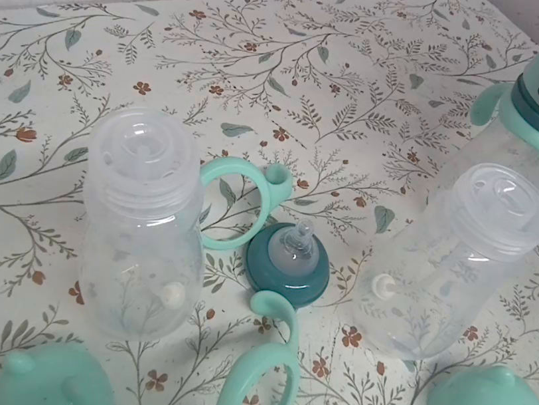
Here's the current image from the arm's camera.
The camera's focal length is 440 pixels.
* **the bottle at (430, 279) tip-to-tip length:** 139 mm.
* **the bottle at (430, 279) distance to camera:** 270 mm.
